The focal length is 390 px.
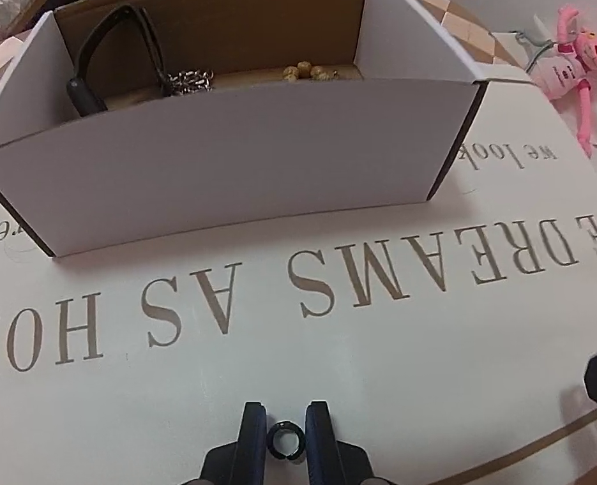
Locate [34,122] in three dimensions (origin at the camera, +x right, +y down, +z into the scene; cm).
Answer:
(-11.2, -5.8, 13.7)

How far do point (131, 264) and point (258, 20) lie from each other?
0.151 meters

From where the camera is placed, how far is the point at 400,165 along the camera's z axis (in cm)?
15.3

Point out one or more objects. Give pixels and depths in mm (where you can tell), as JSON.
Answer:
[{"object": "open white cardboard box", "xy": [216, 159], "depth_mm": 131}, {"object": "small black ring", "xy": [285, 443]}, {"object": "silver chain", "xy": [186, 81]}, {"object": "white lettered cloth", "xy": [216, 388], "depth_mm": 129}, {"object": "black band", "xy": [101, 51]}]

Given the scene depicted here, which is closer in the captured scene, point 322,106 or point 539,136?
point 322,106

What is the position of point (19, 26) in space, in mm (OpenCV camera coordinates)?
(-476, -416, 488)

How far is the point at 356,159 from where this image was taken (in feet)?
0.477

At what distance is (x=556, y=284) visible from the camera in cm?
16.2

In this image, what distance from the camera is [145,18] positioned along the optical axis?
16.6cm

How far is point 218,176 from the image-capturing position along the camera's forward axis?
0.454ft

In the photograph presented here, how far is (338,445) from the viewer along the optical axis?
9.0cm

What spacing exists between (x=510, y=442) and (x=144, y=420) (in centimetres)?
14.1

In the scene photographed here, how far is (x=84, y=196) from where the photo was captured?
0.418 ft

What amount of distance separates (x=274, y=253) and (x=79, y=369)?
0.092 meters

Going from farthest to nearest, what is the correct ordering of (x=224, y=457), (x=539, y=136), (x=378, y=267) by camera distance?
(x=539, y=136) → (x=378, y=267) → (x=224, y=457)

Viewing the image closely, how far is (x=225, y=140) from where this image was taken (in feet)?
0.407

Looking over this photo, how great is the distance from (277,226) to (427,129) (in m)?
0.073

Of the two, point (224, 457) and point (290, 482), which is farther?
point (290, 482)
